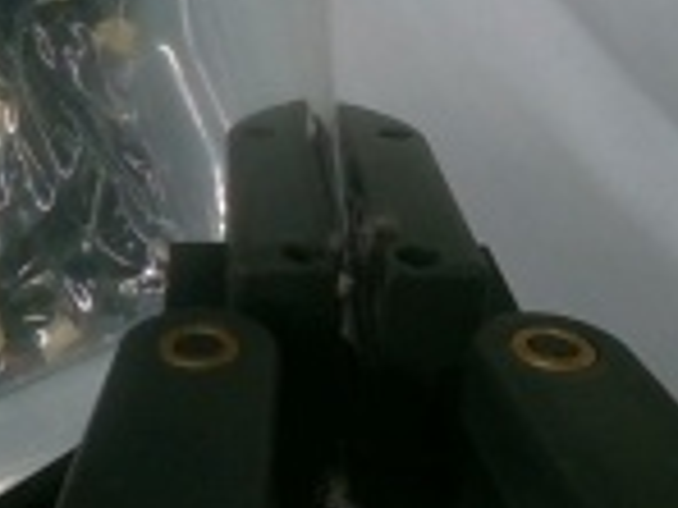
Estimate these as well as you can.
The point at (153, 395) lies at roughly three inches from the camera.
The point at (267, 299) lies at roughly three inches from the camera.
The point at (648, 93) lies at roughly six inches from the camera.
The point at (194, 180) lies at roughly five inches from the camera.
